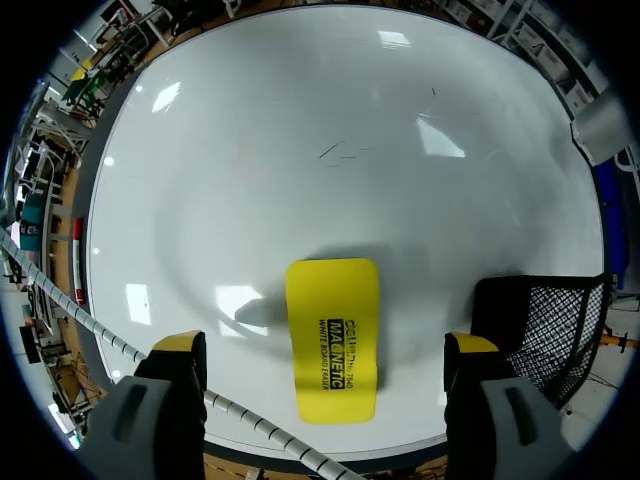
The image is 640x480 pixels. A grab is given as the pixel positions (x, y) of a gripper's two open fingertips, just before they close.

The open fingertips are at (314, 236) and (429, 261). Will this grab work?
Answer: No

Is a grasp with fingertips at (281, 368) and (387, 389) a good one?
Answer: Yes

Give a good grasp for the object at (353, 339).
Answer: [[281, 343], [389, 340]]

